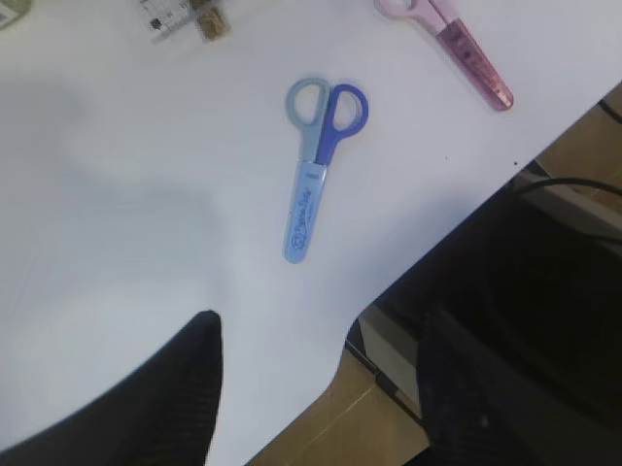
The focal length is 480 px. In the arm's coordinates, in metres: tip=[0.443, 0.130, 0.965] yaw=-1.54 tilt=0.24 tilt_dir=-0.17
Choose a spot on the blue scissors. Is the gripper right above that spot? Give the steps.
Blue scissors: pixel (321, 135)
Spot straight below the gripper: (302, 227)
Offset right in the picture ≈ 0.012 m
Offset up in the picture ≈ 0.059 m
Picture right, in the arm's axes = (cos(yaw), sin(yaw)) = (cos(-1.54), sin(-1.54)) = (0.031, -1.000)
Picture up, in the arm's axes = (-sin(yaw), cos(yaw)) = (1.000, 0.031)
Move = offset right × picture right + offset up × picture up = 0.012 × (0.031, -1.000) + 0.059 × (1.000, 0.031) = (0.059, -0.010) m
Target = tip + move = (0.443, 0.130) + (0.059, -0.010) = (0.502, 0.120) m
Distance to move = √(0.059² + (-0.010)²) = 0.060 m
Lined up (within 0.02 m)? 0.060 ≥ 0.02, so no
